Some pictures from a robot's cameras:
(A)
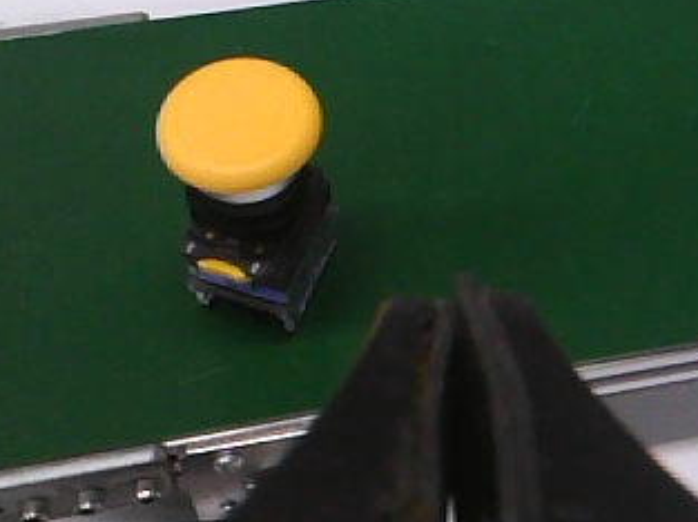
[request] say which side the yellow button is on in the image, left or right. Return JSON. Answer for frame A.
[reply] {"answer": "left"}
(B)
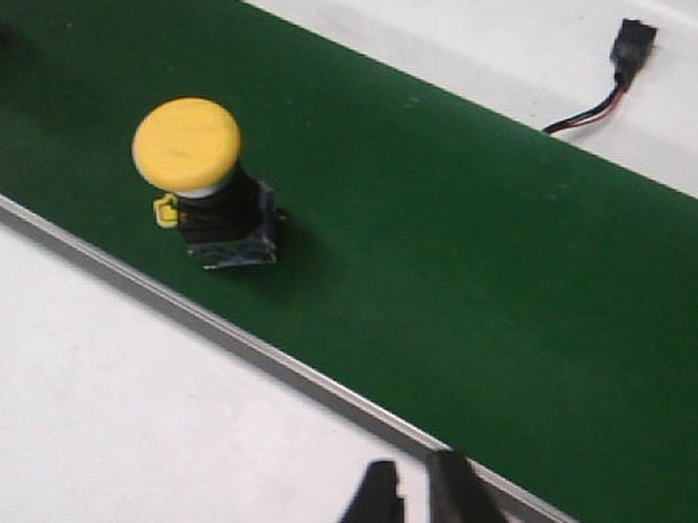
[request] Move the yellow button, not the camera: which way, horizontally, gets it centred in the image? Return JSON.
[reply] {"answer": "right"}
